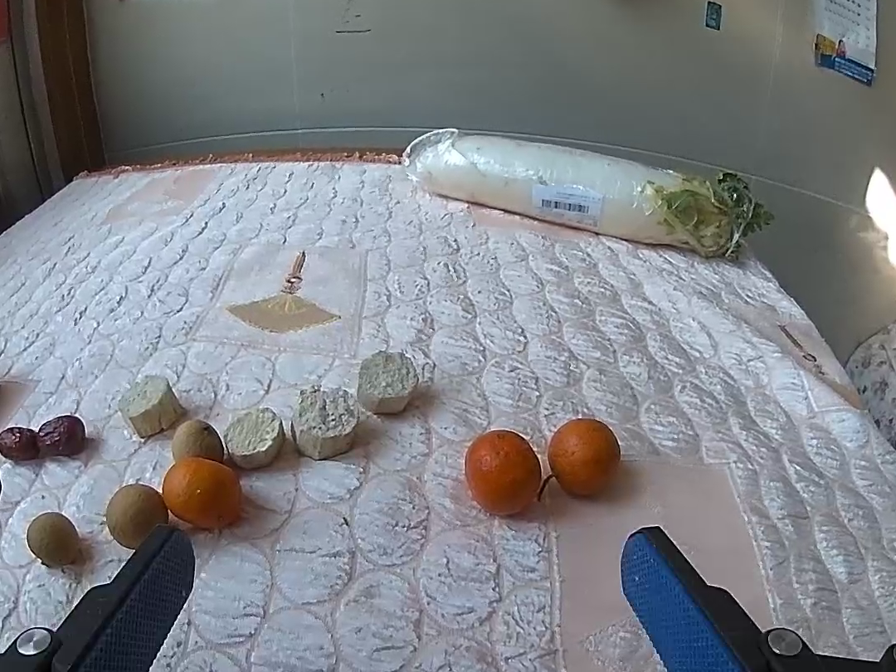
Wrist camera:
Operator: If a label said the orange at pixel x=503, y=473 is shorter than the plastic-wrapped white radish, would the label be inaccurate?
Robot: no
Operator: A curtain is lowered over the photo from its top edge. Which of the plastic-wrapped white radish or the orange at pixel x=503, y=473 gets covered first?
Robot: the plastic-wrapped white radish
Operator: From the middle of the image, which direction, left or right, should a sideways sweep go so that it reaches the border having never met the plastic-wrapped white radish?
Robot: left
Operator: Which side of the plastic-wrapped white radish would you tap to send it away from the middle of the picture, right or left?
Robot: left
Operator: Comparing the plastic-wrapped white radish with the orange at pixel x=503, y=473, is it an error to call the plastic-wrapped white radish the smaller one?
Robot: yes
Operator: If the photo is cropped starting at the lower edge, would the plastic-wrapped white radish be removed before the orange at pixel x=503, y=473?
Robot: no
